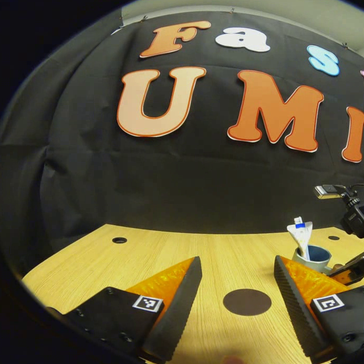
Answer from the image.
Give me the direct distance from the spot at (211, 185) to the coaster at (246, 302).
43.9cm

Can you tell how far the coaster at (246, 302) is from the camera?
25.0cm

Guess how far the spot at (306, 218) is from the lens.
57.6cm

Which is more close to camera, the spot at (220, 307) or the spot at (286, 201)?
The spot at (220, 307)

